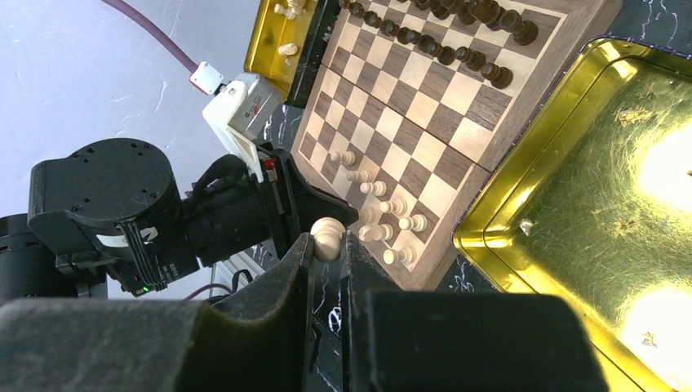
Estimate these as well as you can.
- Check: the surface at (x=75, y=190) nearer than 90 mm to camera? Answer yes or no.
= no
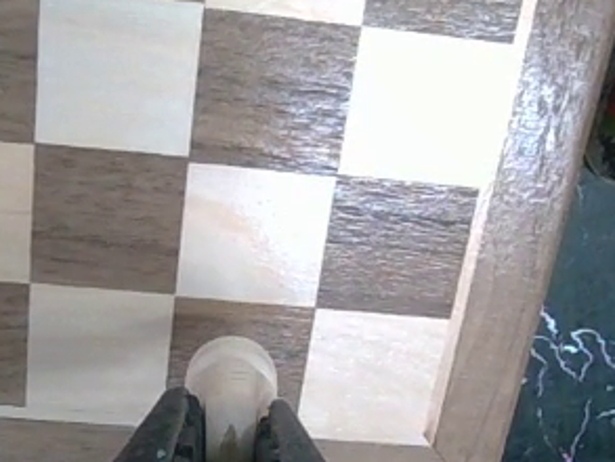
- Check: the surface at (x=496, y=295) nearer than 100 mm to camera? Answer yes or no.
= no
